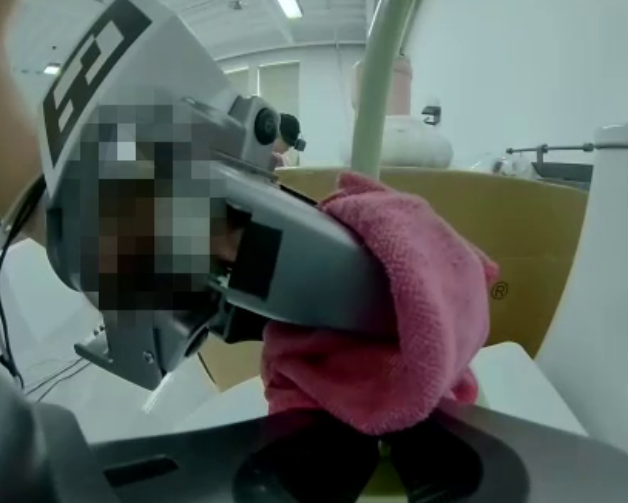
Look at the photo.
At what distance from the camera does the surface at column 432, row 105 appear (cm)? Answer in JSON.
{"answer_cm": 142.6}

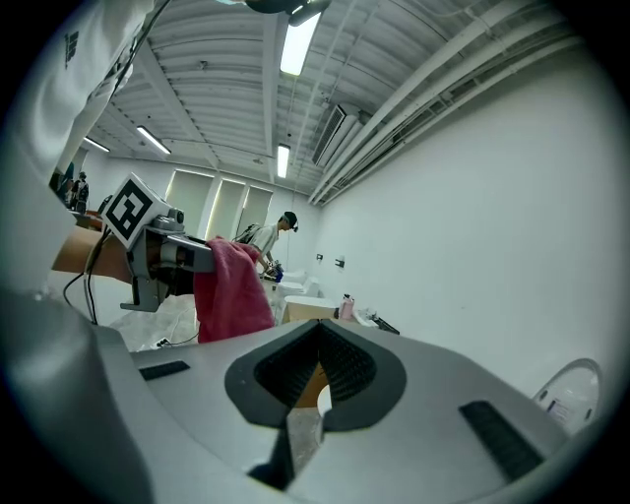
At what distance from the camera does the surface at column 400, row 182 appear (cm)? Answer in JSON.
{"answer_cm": 139.6}

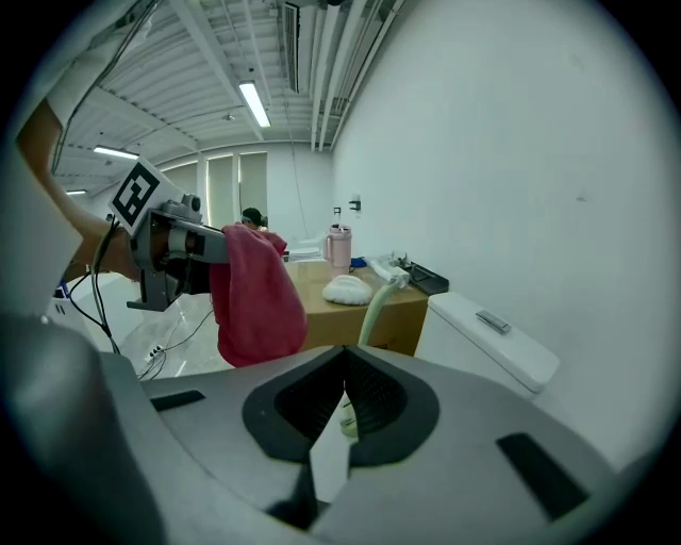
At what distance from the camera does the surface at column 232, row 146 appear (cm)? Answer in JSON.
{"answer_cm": 294.9}

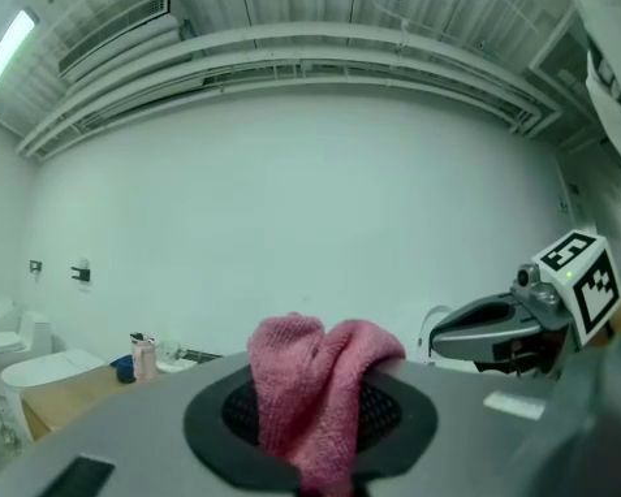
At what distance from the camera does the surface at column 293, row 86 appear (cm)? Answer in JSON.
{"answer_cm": 127.4}

